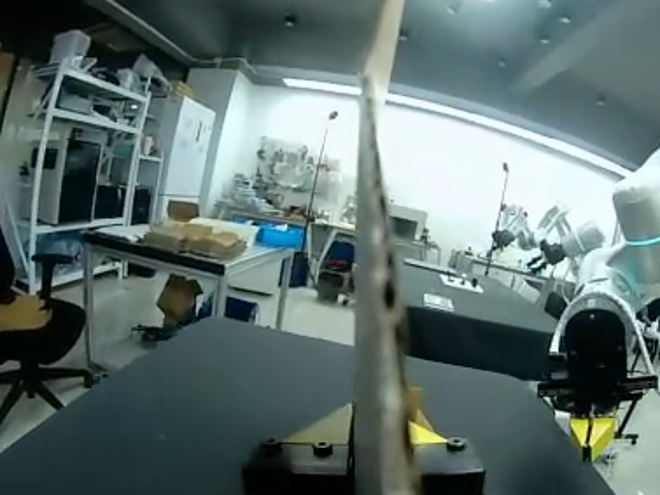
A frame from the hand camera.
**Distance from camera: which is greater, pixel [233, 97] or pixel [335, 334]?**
pixel [233, 97]

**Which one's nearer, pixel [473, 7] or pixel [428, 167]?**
pixel [473, 7]

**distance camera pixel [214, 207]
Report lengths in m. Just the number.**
4.48

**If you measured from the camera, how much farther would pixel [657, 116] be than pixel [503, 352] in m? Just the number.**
1.98

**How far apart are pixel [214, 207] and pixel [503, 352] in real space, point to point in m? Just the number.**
4.04

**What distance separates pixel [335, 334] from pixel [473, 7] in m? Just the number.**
3.36

